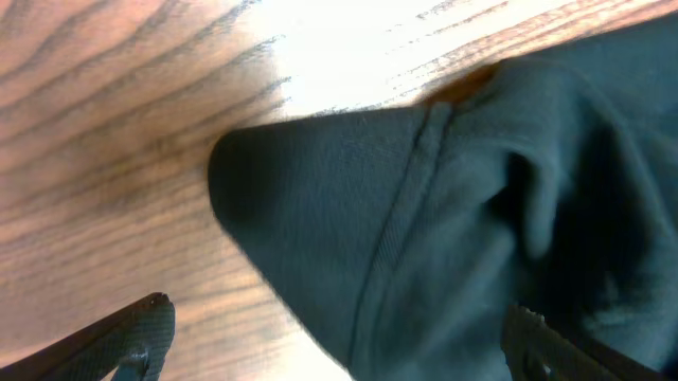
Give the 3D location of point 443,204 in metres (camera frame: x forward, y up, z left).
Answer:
(0.131, -0.005, -0.039)

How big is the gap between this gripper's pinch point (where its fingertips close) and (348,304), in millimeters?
42

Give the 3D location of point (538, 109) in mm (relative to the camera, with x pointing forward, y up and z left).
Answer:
(126, 30, -73)

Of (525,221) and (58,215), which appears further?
(525,221)

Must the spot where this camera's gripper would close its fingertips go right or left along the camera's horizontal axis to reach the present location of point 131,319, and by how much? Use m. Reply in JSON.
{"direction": "left", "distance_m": 0.046}

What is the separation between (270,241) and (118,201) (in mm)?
55

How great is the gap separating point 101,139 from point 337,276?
3.75 inches

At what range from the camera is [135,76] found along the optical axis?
0.365 ft

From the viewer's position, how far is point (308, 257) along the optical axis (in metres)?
0.13

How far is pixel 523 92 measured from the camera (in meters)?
0.13

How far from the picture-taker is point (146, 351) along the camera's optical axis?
83 millimetres

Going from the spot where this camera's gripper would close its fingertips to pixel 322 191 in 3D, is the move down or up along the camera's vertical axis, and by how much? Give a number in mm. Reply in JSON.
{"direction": "up", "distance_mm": 34}

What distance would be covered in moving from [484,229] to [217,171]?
0.347 feet

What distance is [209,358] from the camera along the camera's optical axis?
143 mm

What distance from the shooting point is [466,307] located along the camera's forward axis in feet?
0.46

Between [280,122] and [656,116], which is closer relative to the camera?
[280,122]

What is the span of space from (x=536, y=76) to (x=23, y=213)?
0.617ft

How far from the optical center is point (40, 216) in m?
0.12

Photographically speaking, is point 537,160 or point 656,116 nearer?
point 537,160

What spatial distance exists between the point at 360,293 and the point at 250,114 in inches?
3.12

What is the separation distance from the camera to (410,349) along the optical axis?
140 millimetres

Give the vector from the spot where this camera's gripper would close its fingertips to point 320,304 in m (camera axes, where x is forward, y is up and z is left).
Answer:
(0.042, -0.011, 0.007)

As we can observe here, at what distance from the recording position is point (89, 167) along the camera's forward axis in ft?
0.38

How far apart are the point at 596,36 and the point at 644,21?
0.03 metres

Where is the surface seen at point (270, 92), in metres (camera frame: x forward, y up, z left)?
(0.121, 0.035, 0.025)
